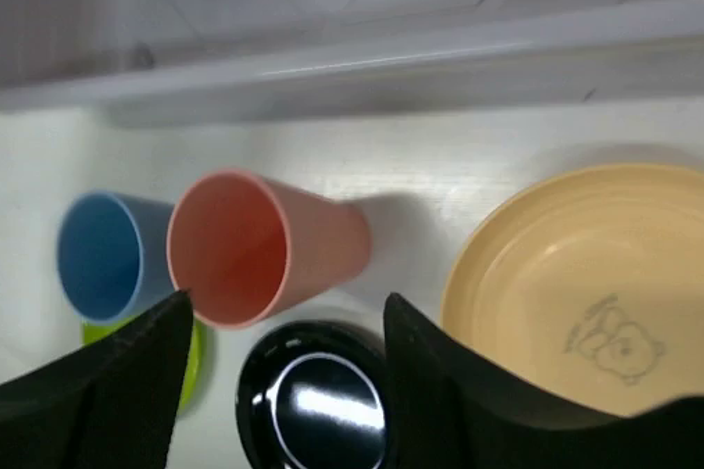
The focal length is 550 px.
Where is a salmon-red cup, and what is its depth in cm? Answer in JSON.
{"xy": [256, 244], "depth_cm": 36.4}
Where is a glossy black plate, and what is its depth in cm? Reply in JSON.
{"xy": [317, 419], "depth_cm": 40.5}
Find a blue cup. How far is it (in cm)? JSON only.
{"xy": [104, 256], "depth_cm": 39.4}
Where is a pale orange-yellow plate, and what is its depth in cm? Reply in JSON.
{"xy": [588, 294], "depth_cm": 31.4}
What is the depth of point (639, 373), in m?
0.301
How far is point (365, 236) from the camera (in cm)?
38.0
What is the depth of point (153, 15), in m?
0.494
